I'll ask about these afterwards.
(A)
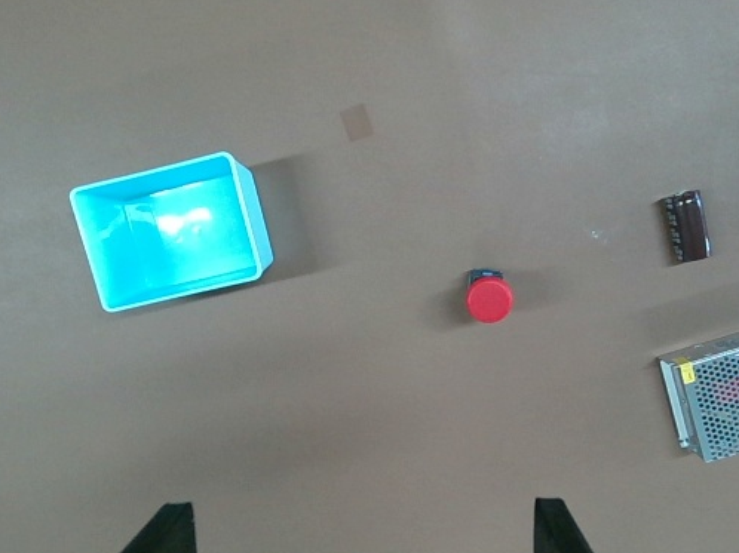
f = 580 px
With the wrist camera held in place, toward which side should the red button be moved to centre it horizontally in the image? Left
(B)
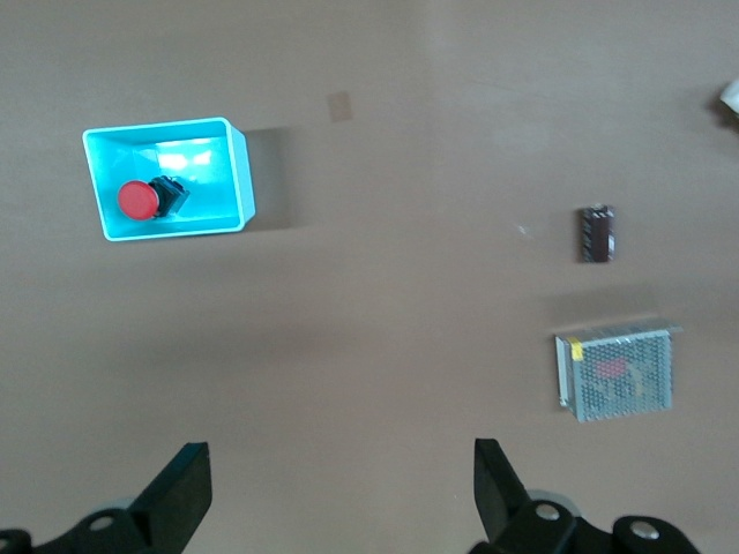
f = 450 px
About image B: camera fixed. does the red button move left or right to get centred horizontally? Right
